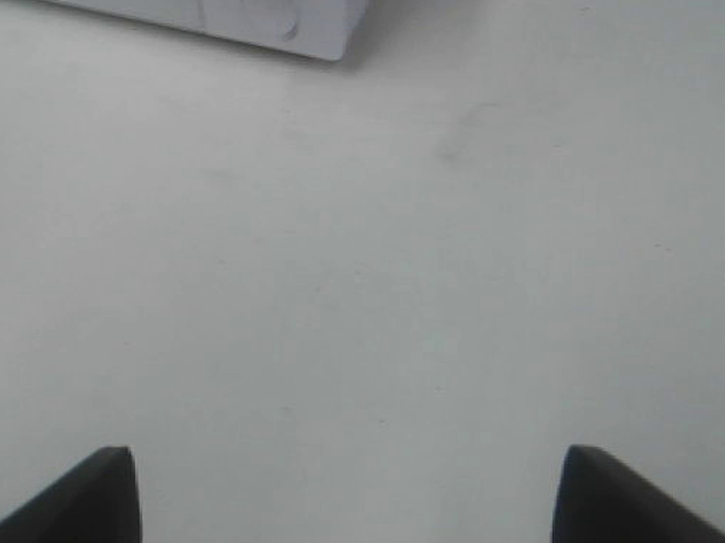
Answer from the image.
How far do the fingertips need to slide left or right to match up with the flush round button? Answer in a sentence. I need to move sideways to line up with the flush round button, and the move is 29 millimetres to the left.
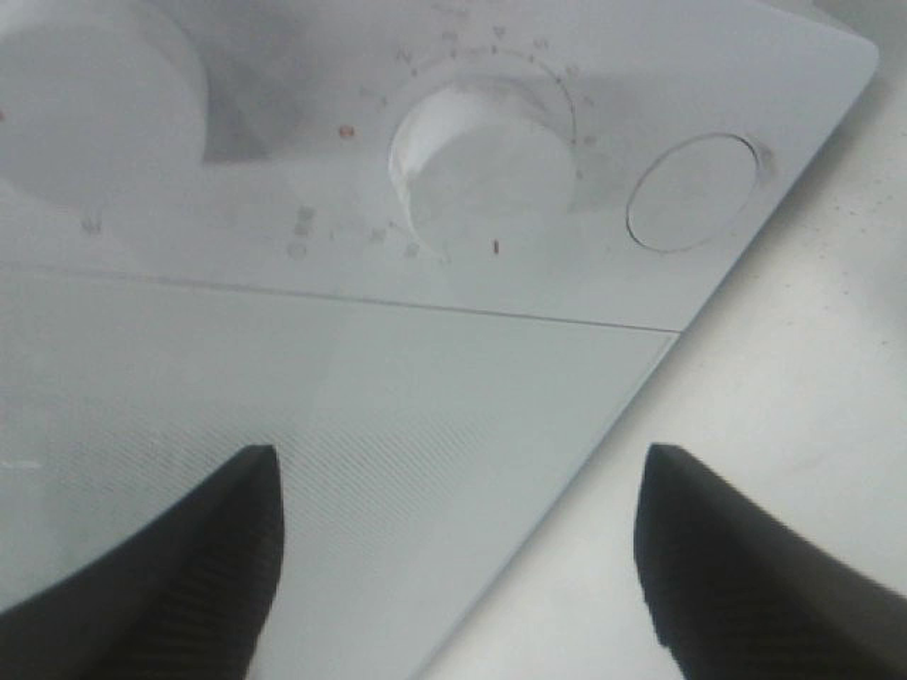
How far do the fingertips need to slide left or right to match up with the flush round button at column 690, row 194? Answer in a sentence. I need to move sideways to line up with the flush round button at column 690, row 194, and the move is 62 millimetres to the right.
